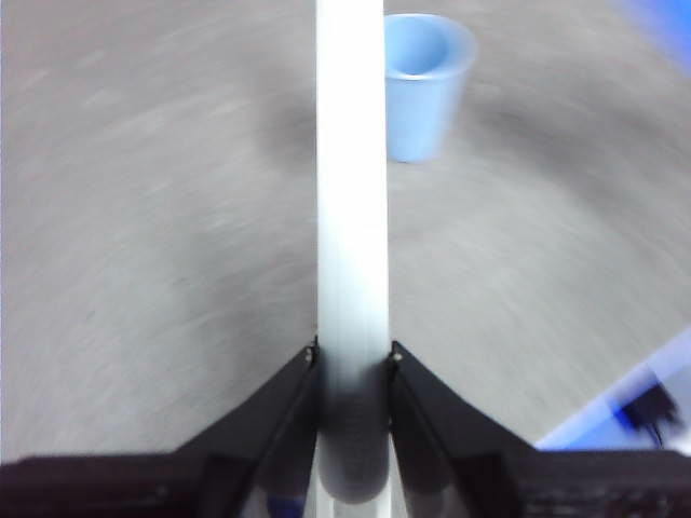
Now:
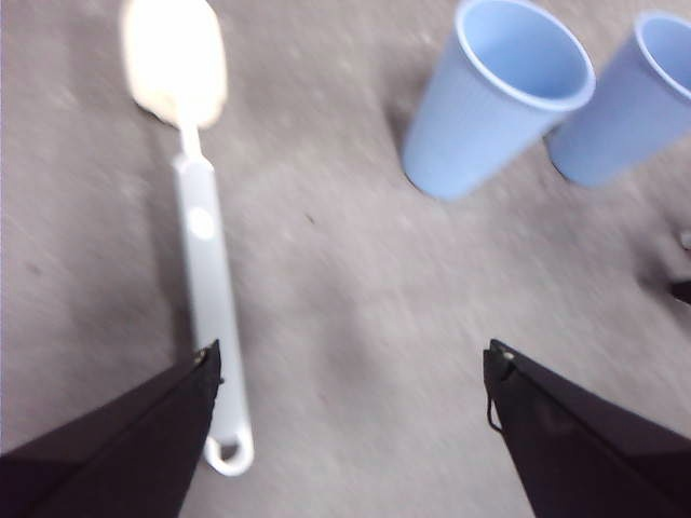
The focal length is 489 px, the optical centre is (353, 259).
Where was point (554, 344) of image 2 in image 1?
[524, 231]
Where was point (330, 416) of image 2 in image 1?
hidden
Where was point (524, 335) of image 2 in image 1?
[499, 231]
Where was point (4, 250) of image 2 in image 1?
[156, 275]
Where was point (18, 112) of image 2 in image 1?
[136, 198]
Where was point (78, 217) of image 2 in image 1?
[189, 245]
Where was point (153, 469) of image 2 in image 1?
on the gripper
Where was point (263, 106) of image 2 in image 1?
[278, 142]
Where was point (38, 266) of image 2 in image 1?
[176, 278]
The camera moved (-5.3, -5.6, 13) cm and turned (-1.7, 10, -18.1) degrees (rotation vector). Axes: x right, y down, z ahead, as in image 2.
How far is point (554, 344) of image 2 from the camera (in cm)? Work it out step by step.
In image 1: (524, 231)
Lens distortion: small
With the camera's turn undone = (524, 231) rotated by (1.7, -10, 18.1) degrees = (437, 257)
Shift in x = 437 − 554 = -117 px
Pixels from centre = 437 − 353 = 84 px
Depth = (focal length × move right − pixels from centre × move ahead) / shift = (489 × (-5.3) − 84 × 13) / (-117) = (-2591.7 − 1092) / (-117) = -3683.7 / (-117) = 31.5 cm
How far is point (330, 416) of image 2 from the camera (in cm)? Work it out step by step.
In image 1: hidden, so can't triangulate
Estimated depth ≈ 25.1 cm
